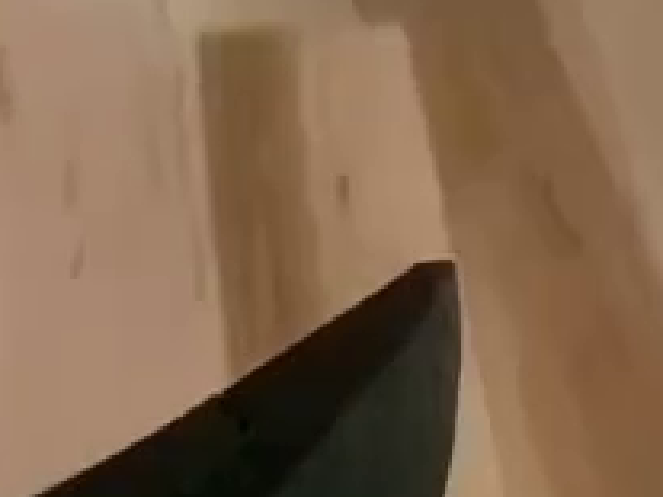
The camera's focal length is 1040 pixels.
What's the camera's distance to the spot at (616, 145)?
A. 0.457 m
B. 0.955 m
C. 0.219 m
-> C.
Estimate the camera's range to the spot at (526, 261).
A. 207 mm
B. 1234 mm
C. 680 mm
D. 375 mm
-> A.
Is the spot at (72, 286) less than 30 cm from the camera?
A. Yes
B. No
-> A.
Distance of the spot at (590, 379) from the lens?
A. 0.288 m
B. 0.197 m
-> B.
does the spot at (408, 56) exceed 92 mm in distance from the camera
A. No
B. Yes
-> B.
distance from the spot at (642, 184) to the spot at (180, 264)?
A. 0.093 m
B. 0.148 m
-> A.
